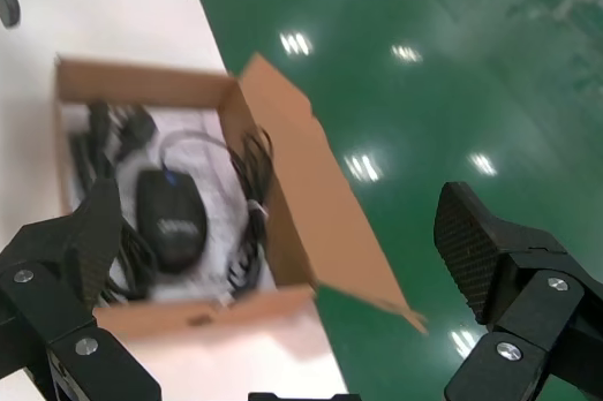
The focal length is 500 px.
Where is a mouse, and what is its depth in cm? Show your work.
Position in the image: (171, 211)
Edges: (168, 169), (175, 273)
Size in the image = √((175 - 168)² + (273 - 169)²) = 104 px
Actual size ≈ 8.4 cm
Depth = focal length × actual size / size in the image = 500 × 8.4 / 104 = 40.4 cm
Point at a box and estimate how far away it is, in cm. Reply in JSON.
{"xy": [190, 315], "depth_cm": 34.0}
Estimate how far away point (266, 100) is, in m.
0.495
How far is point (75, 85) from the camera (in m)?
0.430
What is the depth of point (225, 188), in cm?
46.0
